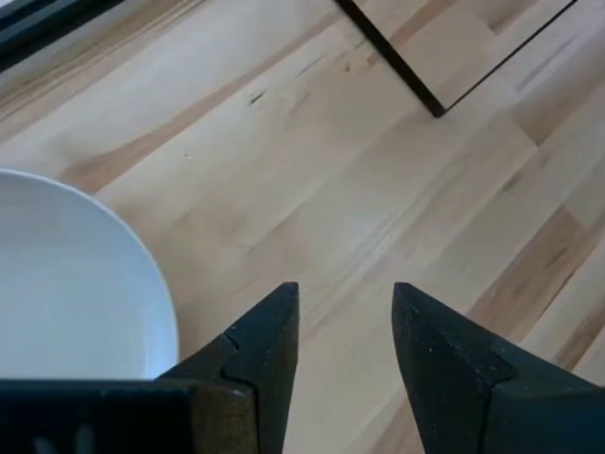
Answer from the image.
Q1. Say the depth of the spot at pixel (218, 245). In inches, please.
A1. approx. 10.3 inches

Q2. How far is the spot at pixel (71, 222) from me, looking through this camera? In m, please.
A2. approx. 0.237 metres

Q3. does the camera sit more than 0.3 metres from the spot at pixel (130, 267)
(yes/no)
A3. no

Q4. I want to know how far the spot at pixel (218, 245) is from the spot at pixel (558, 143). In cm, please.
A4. approx. 28.6 centimetres

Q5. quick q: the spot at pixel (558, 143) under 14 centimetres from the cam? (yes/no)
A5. no

